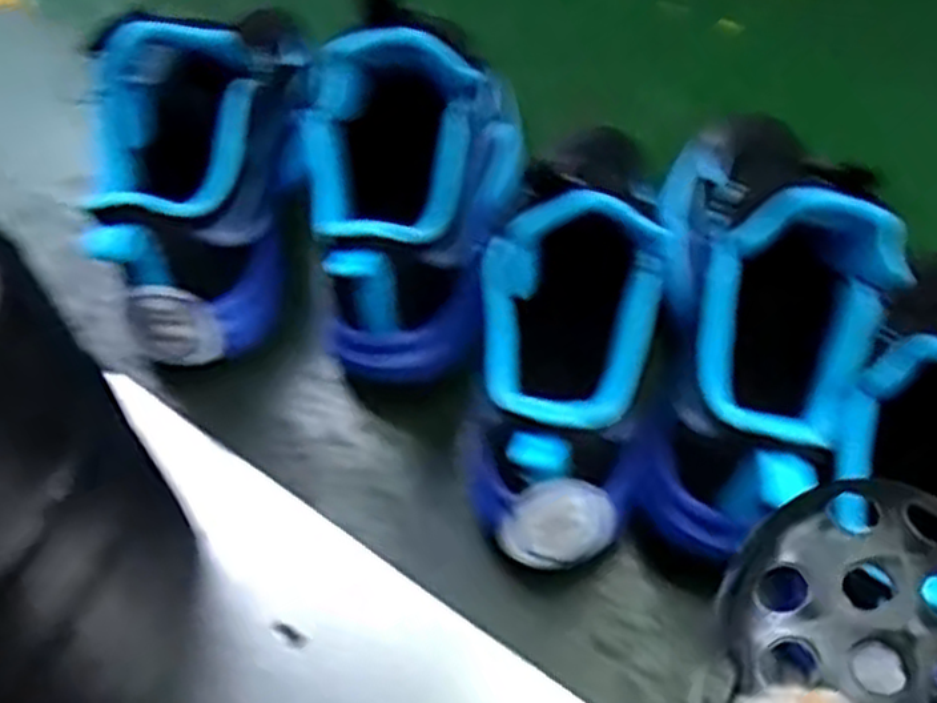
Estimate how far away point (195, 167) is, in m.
0.452
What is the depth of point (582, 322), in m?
0.384
